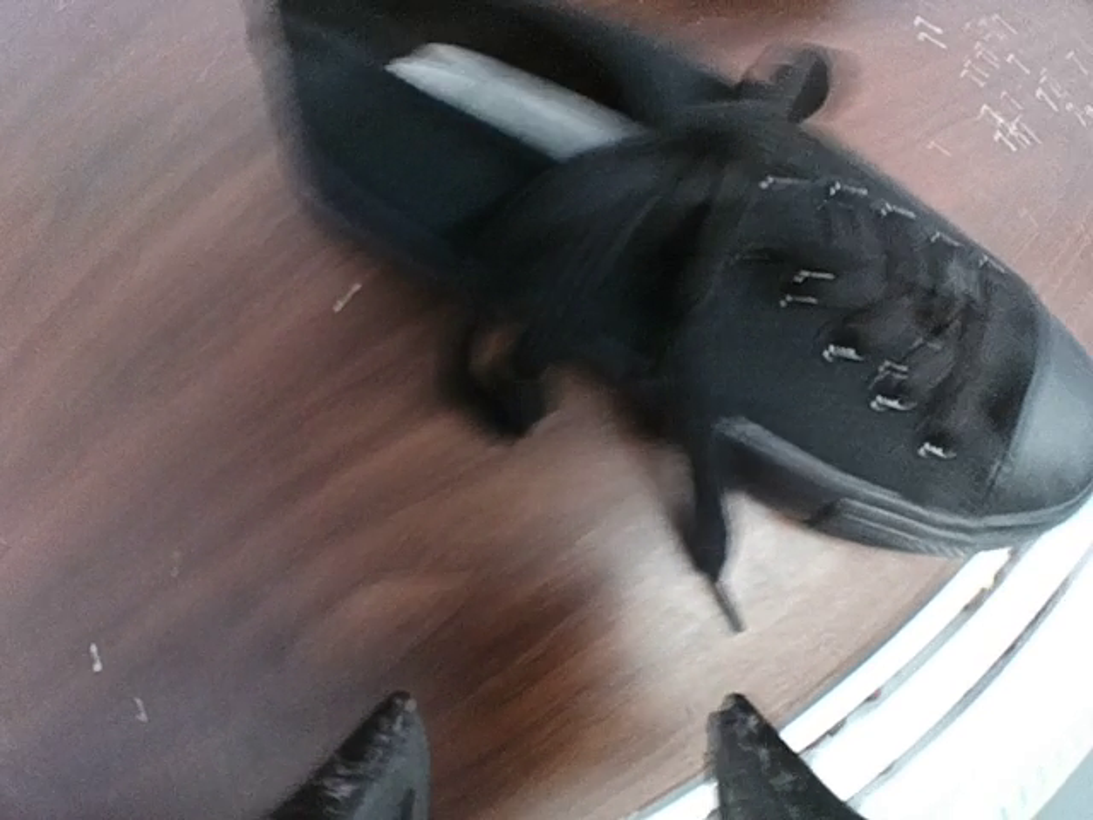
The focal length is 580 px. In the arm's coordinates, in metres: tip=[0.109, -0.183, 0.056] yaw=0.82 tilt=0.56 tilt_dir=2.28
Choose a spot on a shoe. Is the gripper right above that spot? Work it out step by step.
Shoe: at (844, 363)
Spot straight below the gripper: (553, 656)
Error right in the picture ≈ 0.061 m
Error up in the picture ≈ 0.069 m
Picture right, in the arm's axes = (cos(yaw), sin(yaw)) = (cos(0.82), sin(0.82)) = (0.682, 0.731)
Picture up, in the arm's axes = (-sin(yaw), cos(yaw)) = (-0.731, 0.682)
Move = error right × picture right + error up × picture up = 0.061 × (0.682, 0.731) + 0.069 × (-0.731, 0.682) = (-0.009, 0.092) m
New position = tip + move = (0.109, -0.183) + (-0.009, 0.092) = (0.100, -0.091) m
Distance to move = √((-0.009)² + 0.092²) = 0.092 m
Lined up (within 0.02 m)? 0.092 ≥ 0.02, so no
